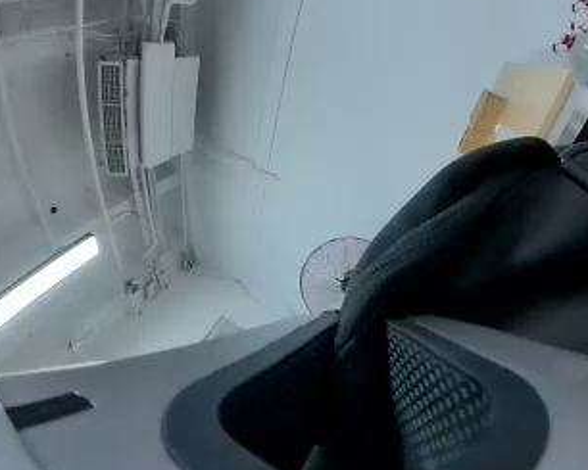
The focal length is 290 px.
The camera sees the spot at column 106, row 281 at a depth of 2.96 m.
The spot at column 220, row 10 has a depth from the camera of 1.96 m.
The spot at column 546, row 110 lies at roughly 0.53 m from the camera.
